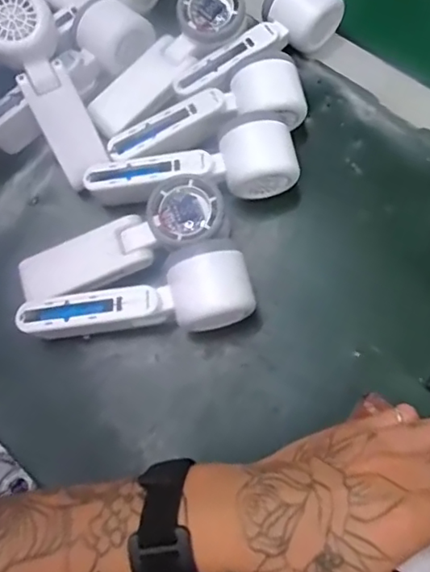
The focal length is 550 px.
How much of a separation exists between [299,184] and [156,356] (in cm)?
17.9

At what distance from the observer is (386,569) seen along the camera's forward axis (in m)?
0.297

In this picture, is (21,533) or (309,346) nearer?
(21,533)

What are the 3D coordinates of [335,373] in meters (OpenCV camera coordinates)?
(0.088, 0.062, 0.414)

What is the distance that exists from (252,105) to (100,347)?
22.3cm

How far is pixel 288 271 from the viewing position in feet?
1.421

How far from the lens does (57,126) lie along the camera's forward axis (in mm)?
436

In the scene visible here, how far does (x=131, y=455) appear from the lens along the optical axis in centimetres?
41.3

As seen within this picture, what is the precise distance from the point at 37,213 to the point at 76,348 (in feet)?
0.388

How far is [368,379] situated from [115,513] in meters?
0.193

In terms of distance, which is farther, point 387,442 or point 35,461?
point 35,461

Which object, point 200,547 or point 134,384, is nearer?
point 200,547

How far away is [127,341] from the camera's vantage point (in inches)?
17.04

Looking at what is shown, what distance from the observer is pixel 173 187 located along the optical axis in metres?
0.408

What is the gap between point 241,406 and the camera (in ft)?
1.352

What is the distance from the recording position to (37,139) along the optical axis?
463 millimetres

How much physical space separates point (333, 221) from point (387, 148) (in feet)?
0.263

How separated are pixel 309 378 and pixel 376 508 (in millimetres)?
126

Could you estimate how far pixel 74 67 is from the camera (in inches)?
17.62

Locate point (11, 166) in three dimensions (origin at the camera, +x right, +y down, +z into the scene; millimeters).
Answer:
(-176, -105, 470)

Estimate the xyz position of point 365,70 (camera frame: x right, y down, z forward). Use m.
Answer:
(0.135, -0.192, 0.458)
